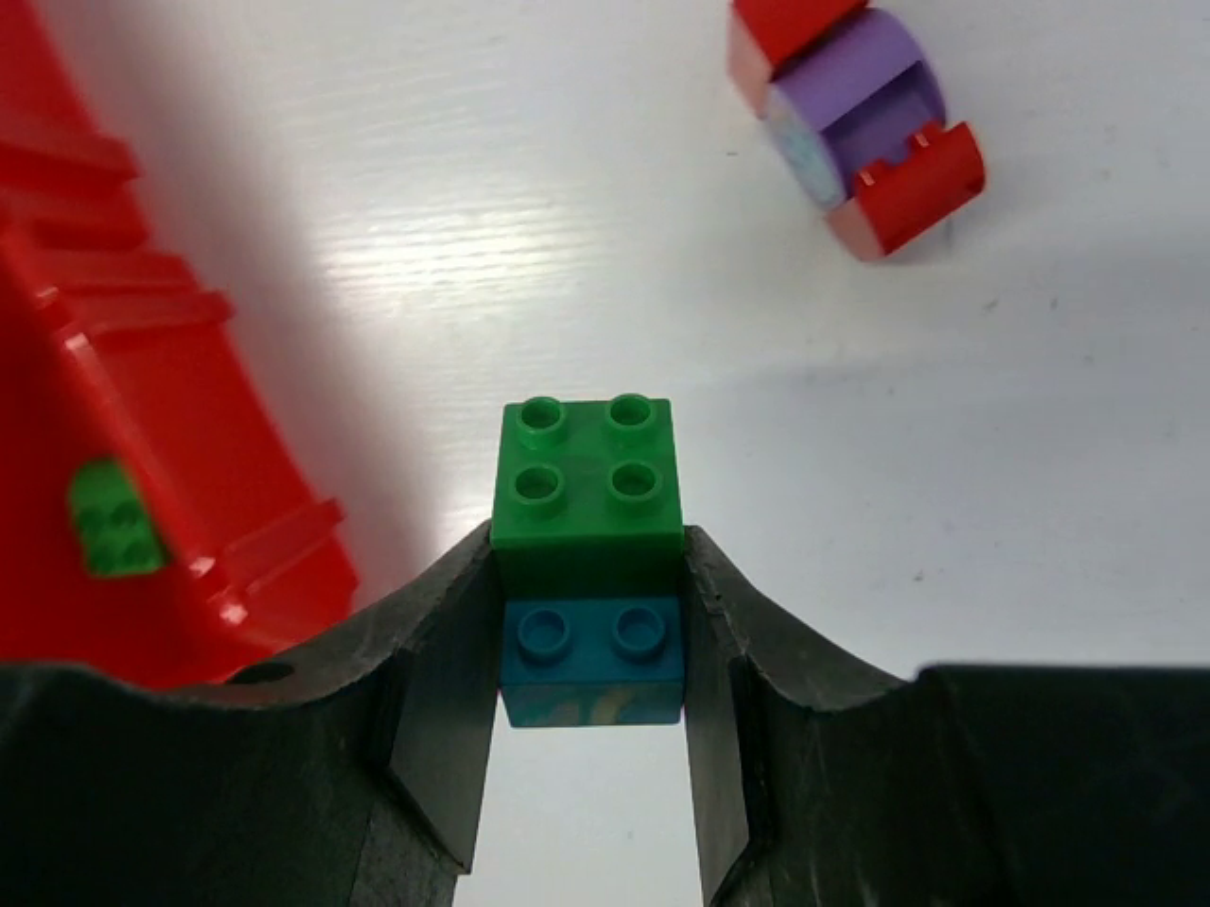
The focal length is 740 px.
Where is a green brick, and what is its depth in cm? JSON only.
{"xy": [587, 514], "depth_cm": 13.0}
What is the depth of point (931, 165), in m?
0.184
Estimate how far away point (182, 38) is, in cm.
26.1
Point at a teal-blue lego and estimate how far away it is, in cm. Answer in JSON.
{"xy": [587, 662], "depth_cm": 12.9}
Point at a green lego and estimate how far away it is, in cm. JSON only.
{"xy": [116, 530], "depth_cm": 28.3}
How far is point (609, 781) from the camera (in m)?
0.303
